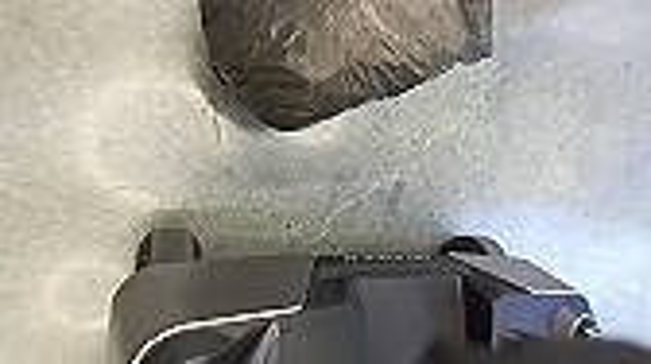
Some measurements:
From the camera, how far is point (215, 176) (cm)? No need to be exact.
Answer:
56 cm
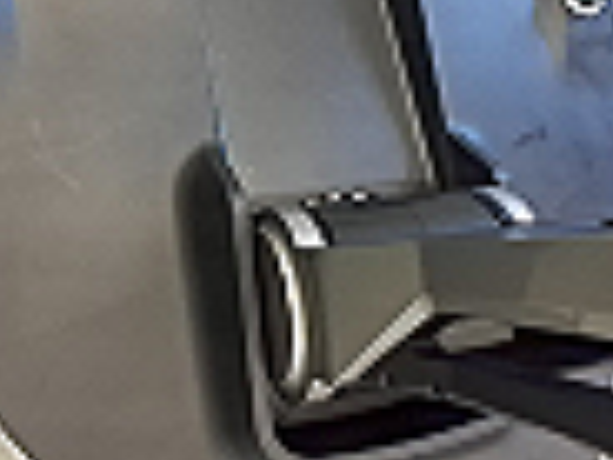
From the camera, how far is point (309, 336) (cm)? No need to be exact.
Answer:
34 cm
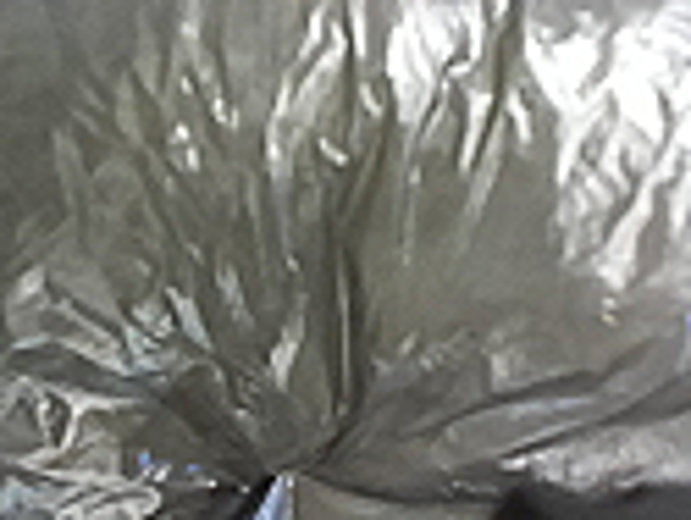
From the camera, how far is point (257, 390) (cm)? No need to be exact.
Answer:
13 cm
